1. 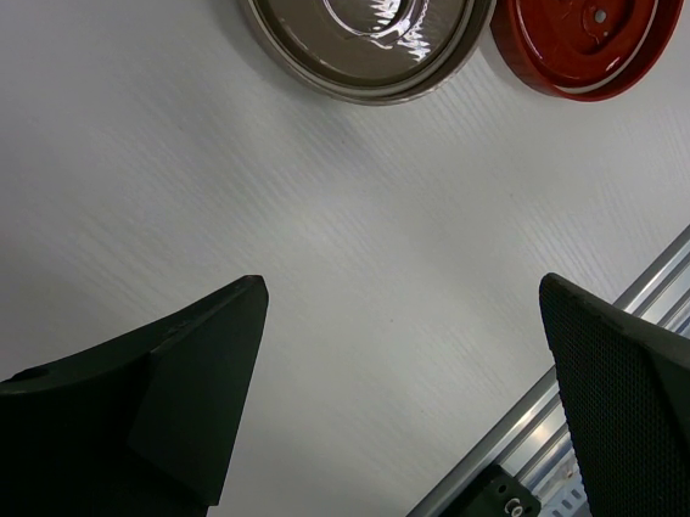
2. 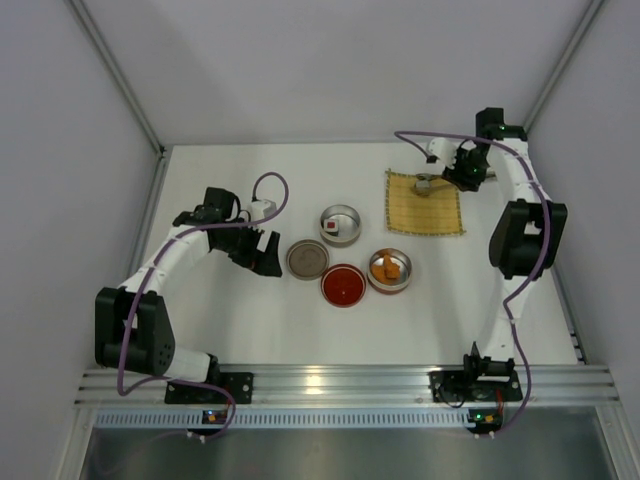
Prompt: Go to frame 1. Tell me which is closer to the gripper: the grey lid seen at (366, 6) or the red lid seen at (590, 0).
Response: The grey lid.

